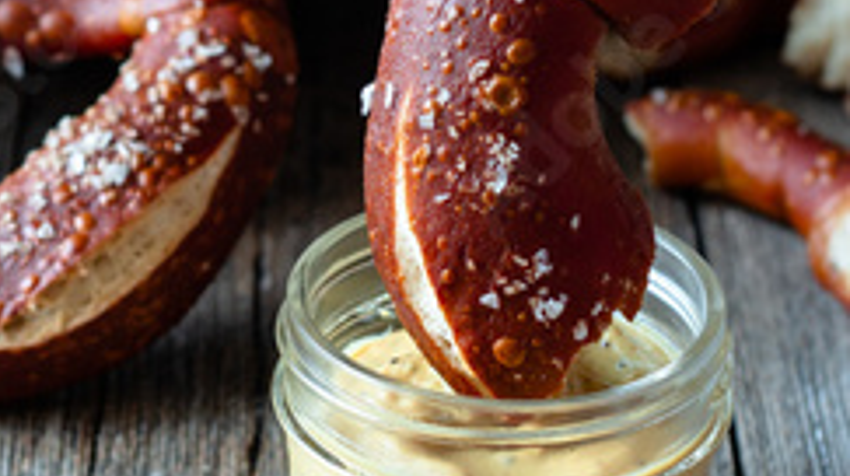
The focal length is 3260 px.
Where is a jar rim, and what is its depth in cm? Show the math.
Position in the image: (484, 411)
Endpoints: (281, 351), (725, 362)
Apparent size = √((725 − 281)² + (362 − 351)²) = 444 px
Actual size ≈ 6.9 cm
Distance = focal length × actual size / apparent size = 3260 × 6.9 / 444 = 50.7 cm
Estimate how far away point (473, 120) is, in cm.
49.5
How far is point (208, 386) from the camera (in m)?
0.59
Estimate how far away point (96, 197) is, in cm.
56.5
